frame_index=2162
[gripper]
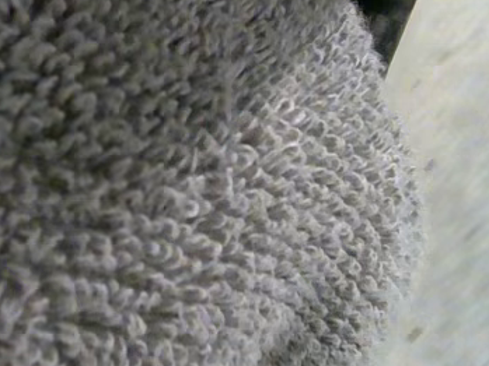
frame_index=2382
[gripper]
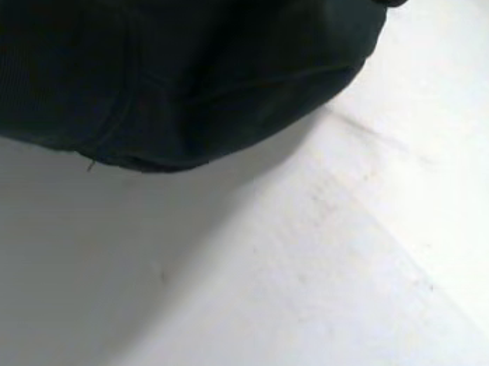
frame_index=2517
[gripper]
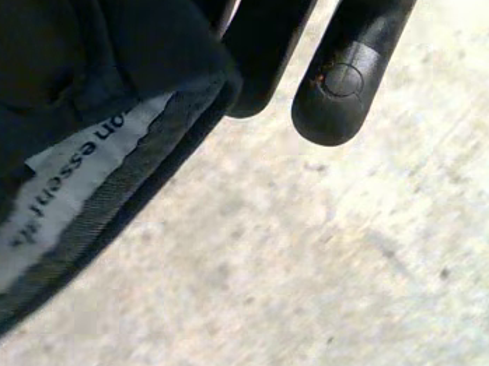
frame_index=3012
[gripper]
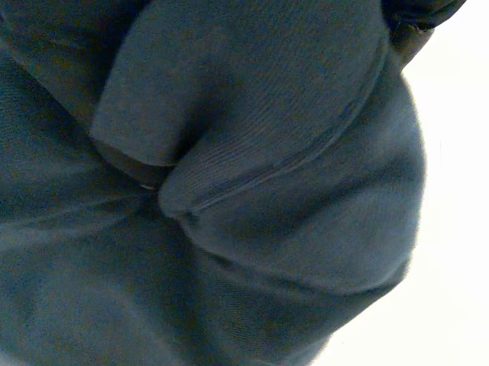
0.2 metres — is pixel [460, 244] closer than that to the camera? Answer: no
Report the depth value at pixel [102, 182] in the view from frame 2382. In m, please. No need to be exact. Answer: 0.16 metres
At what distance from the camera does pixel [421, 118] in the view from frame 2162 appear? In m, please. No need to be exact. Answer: 0.48 metres
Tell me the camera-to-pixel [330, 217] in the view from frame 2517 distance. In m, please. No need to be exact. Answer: 0.70 metres
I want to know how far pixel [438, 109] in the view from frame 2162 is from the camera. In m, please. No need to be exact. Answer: 0.48 metres
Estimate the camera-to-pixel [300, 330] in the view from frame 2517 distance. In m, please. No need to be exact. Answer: 0.68 metres
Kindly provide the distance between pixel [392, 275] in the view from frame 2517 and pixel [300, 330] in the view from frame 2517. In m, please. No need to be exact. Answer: 0.13 metres
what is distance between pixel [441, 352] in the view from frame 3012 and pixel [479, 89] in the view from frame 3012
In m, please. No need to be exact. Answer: 0.39 metres
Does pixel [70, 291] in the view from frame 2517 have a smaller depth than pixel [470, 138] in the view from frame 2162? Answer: no
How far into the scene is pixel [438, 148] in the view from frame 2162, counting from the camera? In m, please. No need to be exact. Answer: 0.48 metres
